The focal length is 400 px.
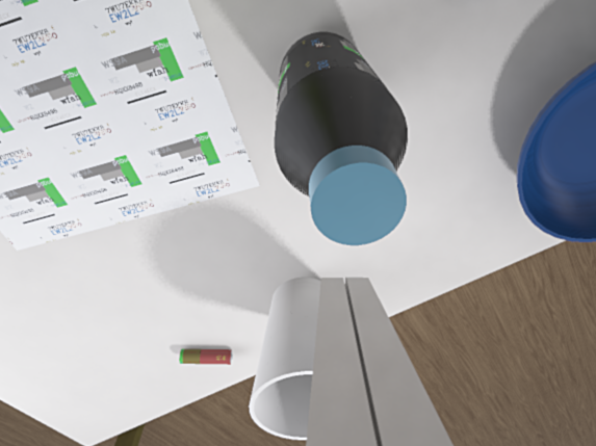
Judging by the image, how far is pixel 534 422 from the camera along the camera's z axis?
2.023 m

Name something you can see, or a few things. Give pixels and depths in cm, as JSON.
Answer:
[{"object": "bottle", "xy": [334, 122], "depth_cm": 13.8}, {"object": "cup", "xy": [287, 360], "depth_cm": 27.1}, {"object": "battery", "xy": [206, 357], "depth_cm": 39.2}, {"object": "bowl", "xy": [586, 155], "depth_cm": 28.9}]

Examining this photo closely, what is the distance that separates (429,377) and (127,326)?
1715 millimetres

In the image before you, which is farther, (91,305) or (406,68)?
(91,305)

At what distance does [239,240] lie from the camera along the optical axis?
33.1 cm

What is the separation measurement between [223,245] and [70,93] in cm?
15.3

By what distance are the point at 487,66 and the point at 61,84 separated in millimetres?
276

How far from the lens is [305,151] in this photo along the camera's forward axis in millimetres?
142

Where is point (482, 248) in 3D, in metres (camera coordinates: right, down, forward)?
(0.159, 0.022, 0.341)

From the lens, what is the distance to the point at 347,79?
14.9 centimetres

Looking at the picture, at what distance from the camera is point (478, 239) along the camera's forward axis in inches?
13.19

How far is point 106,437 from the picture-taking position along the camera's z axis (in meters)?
0.488

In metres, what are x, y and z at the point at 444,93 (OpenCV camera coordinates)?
(0.099, -0.088, 0.267)

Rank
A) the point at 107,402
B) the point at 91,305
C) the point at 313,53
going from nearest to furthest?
the point at 313,53
the point at 91,305
the point at 107,402

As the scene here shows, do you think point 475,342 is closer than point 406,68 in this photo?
No

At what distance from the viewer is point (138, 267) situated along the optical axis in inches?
13.56

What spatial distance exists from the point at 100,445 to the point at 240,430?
723 millimetres

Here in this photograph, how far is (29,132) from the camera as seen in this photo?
0.909 ft
